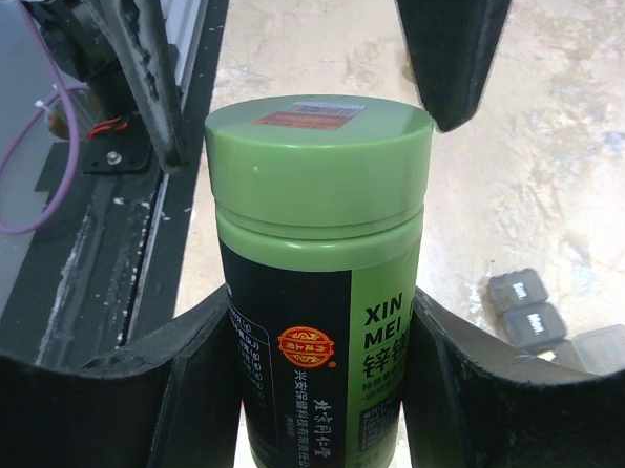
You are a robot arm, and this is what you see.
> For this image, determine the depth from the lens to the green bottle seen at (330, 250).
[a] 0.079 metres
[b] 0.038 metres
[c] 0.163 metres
[a] 0.079 metres
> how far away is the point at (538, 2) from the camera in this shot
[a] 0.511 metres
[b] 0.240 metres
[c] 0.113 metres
[a] 0.511 metres
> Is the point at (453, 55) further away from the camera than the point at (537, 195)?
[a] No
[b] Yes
[a] No
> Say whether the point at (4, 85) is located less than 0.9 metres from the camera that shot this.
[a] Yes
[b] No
[a] Yes
